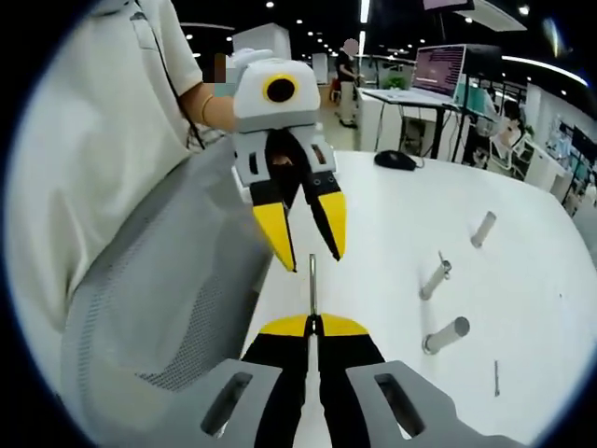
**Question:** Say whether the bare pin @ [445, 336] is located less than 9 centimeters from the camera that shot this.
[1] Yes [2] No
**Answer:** 2

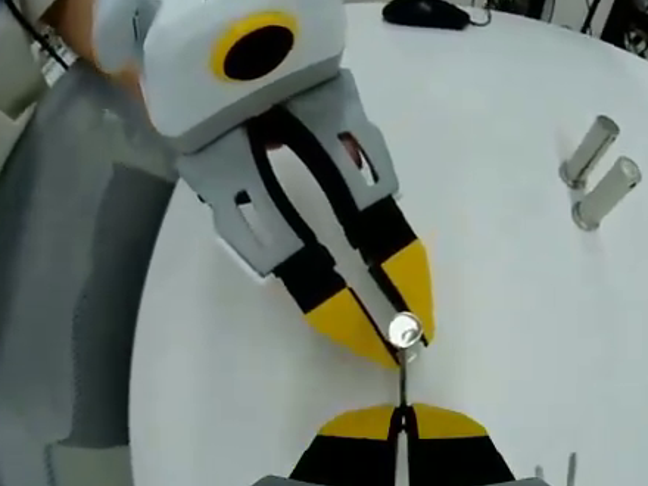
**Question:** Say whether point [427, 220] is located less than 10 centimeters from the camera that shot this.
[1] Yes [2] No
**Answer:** 2

